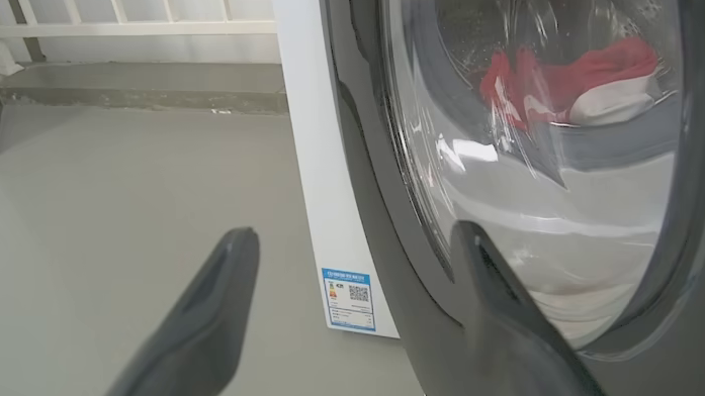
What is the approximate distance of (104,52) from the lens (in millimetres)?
1602

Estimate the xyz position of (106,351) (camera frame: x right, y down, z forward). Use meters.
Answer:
(-0.353, 0.220, 0.734)

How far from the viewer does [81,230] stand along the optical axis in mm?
1005

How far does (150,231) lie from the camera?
38.54 inches

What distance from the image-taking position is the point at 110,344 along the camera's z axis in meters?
0.744

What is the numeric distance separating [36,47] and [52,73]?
11.6 centimetres

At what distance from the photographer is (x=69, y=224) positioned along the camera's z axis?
1030 mm

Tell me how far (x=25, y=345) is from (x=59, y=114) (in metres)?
1.081

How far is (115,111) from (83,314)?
95.4 centimetres

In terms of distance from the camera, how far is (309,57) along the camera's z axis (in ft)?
1.564

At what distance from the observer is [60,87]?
5.109ft

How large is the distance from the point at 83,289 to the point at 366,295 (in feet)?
1.698

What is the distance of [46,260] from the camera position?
3.068ft

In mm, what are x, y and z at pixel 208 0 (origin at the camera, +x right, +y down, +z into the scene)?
(-407, -553, 1353)

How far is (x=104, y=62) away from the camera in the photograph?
1642mm

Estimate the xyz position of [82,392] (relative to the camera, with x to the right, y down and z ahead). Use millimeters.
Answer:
(-356, 256, 676)
